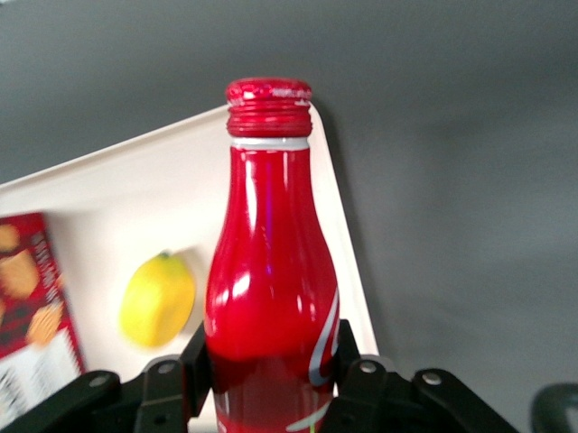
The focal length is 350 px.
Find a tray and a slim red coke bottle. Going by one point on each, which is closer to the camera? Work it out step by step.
Tray: pixel (145, 196), depth ~ 29.5 cm
Slim red coke bottle: pixel (272, 304), depth ~ 10.2 cm
Comparison: 10.2 < 29.5
Answer: slim red coke bottle
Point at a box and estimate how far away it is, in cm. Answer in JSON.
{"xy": [41, 358], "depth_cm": 30.0}
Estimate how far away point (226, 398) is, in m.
0.117
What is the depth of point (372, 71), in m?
0.236
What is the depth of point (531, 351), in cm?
23.3
